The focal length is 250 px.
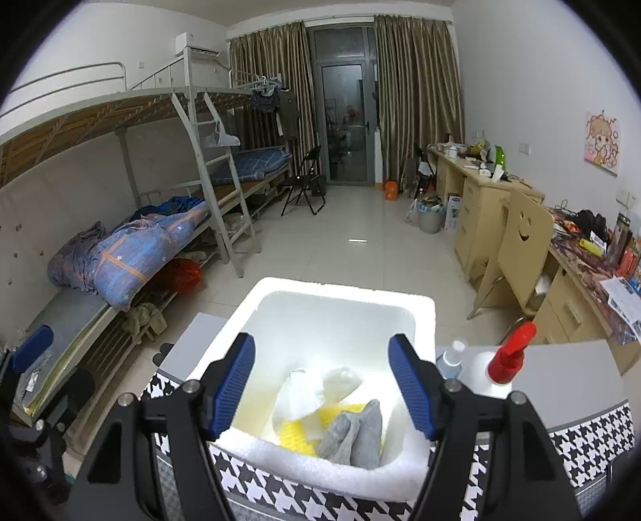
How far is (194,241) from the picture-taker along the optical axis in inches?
86.56

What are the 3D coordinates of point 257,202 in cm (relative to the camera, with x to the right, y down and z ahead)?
(-77.8, -86.8, 287.9)

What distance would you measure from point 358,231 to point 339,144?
179.0 centimetres

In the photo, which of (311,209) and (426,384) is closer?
(426,384)

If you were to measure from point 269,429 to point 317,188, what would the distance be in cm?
314.7

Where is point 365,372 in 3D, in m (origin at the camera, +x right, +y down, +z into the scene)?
(0.052, 0.115, 0.265)

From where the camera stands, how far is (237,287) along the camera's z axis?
1757 millimetres

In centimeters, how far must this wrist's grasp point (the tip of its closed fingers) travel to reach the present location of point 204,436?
8.2

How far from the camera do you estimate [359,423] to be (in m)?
0.214

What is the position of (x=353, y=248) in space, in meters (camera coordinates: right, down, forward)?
(0.277, -0.211, 2.082)

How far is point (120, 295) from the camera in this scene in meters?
0.862

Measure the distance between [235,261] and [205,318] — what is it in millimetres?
1417

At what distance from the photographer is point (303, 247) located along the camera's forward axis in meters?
2.159

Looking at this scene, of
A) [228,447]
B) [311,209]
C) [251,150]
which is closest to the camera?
[228,447]

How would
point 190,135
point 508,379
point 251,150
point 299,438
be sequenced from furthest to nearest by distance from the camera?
1. point 251,150
2. point 190,135
3. point 299,438
4. point 508,379

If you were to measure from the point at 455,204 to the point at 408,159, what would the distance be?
40.96 inches

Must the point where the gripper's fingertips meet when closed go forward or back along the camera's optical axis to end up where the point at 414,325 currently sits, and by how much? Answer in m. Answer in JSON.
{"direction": "forward", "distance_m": 0.061}

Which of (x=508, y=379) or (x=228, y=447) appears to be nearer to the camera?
(x=228, y=447)

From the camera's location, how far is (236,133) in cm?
323.6

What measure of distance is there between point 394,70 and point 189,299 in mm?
3571

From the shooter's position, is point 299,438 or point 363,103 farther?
point 363,103

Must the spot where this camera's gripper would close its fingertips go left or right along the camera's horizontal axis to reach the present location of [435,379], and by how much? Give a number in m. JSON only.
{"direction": "right", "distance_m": 0.041}

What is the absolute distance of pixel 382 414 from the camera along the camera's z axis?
22.5cm

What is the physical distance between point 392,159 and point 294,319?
3.398 m

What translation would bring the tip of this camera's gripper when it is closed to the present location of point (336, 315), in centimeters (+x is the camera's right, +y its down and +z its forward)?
(1.4, 0.4, 10.5)

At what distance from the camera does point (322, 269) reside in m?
1.878

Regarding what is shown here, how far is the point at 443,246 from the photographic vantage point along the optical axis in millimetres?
2018
